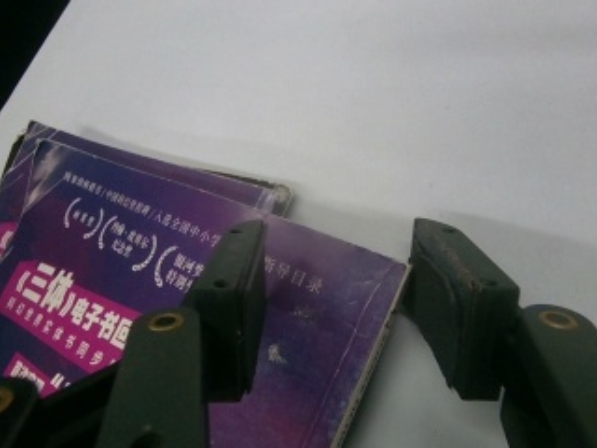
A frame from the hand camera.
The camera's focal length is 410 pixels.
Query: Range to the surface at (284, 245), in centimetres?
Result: Its depth is about 11 centimeters.
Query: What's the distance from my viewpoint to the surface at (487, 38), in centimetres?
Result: It's 13 centimeters away.
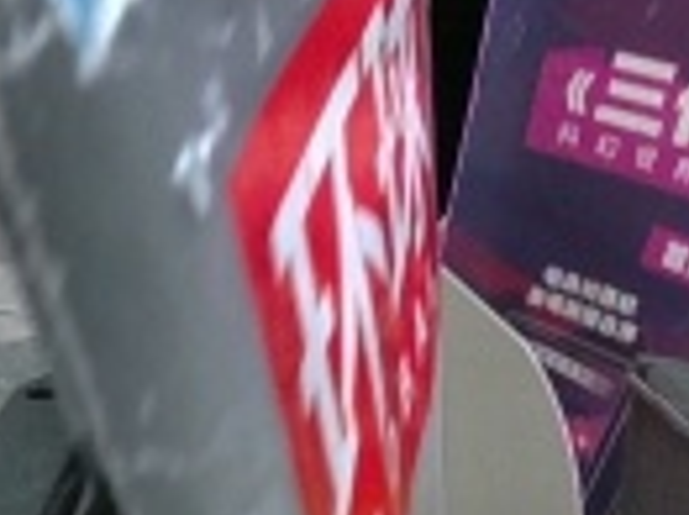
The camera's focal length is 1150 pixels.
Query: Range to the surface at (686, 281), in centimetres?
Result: Its depth is about 25 centimeters.
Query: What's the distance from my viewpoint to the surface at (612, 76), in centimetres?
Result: It's 25 centimeters away.
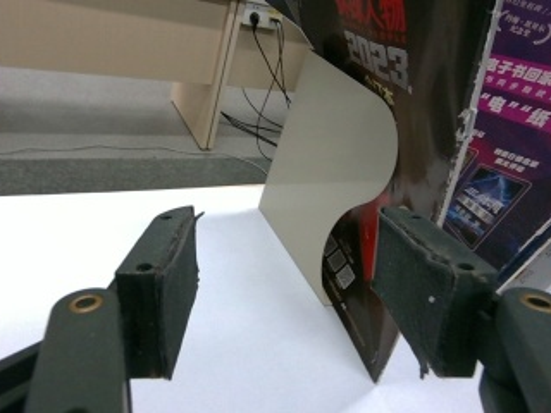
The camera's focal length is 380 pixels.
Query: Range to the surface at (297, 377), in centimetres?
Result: Its depth is about 26 centimeters.
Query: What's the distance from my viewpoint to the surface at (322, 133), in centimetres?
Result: It's 30 centimeters away.
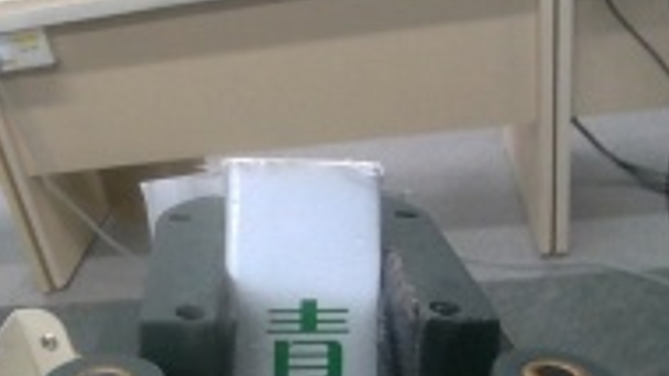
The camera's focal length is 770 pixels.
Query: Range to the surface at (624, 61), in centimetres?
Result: Its depth is about 152 centimeters.
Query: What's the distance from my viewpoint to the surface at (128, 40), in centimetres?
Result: It's 152 centimeters away.
